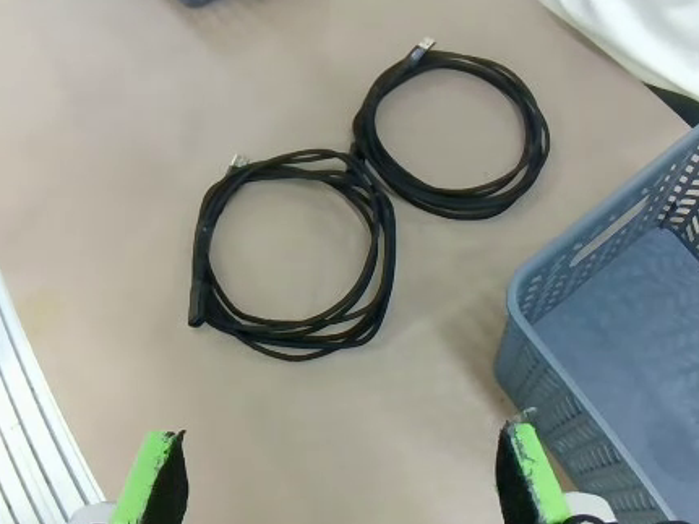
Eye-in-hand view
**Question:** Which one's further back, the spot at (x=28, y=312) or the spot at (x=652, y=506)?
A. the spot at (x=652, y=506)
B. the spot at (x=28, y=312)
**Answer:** B. the spot at (x=28, y=312)

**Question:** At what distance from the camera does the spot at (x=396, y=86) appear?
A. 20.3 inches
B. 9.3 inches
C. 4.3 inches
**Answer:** A. 20.3 inches

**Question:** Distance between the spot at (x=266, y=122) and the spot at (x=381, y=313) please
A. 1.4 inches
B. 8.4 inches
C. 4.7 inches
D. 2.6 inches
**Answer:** B. 8.4 inches

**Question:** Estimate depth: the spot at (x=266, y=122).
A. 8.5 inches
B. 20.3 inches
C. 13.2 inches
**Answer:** B. 20.3 inches

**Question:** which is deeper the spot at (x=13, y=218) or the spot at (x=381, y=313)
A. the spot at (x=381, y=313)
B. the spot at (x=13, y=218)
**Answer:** B. the spot at (x=13, y=218)

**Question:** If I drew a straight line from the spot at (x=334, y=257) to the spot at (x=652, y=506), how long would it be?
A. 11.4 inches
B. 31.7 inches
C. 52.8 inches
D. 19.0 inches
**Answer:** A. 11.4 inches

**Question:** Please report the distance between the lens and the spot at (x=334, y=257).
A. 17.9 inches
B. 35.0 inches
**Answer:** A. 17.9 inches

